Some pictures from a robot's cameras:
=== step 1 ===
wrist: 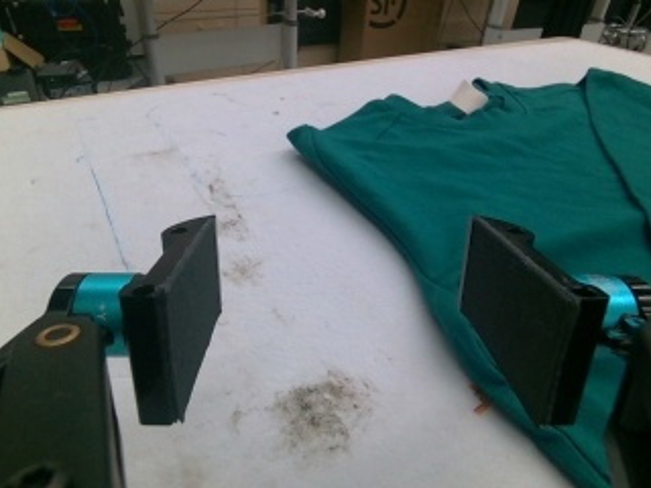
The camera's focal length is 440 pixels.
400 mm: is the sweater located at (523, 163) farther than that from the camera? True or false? false
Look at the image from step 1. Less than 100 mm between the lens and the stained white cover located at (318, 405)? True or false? false
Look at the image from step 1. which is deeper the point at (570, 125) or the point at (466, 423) Of the pair the point at (570, 125) and the point at (466, 423), the one farther out is the point at (570, 125).
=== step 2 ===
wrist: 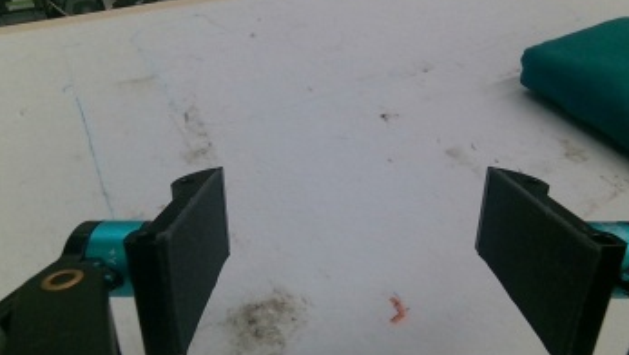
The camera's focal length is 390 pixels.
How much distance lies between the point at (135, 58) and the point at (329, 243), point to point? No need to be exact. distance from the point at (135, 58) to the point at (329, 243) is roughly 229 mm
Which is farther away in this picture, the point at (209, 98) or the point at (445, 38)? Depth comparison of the point at (209, 98) and the point at (445, 38): the farther is the point at (445, 38).
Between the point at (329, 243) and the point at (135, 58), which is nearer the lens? Of the point at (135, 58) and the point at (329, 243), the camera is closer to the point at (329, 243).
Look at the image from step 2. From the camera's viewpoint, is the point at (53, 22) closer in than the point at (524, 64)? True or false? false
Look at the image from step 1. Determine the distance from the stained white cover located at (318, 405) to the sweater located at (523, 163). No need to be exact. Going straight from the stained white cover located at (318, 405) to the sweater located at (523, 163) covers 223 mm.
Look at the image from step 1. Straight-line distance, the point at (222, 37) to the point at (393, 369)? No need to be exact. Measured point to point, the point at (222, 37) and the point at (393, 369) are 1912 mm apart.
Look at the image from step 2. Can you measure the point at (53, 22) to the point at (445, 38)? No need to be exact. From the point at (53, 22) to the point at (445, 38) it is 347 mm.
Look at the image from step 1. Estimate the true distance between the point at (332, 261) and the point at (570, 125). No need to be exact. distance from the point at (332, 261) to the point at (570, 125) is roughly 255 mm
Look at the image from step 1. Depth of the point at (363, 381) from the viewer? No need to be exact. From where the picture was taken, the point at (363, 381) is about 155 mm away.
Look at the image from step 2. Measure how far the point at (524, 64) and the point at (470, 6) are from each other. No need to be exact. The segment joining the point at (524, 64) and the point at (470, 6) has a length of 175 mm.
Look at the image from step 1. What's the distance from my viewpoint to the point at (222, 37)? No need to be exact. The point at (222, 37) appears at a camera distance of 1790 mm.
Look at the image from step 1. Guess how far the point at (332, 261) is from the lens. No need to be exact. The point at (332, 261) has a depth from the camera of 208 mm.
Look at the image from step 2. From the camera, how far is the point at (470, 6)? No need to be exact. Measured from the camera, the point at (470, 6) is 414 mm away.
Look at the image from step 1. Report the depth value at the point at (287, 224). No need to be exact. Measured from the camera, the point at (287, 224) is 229 mm away.
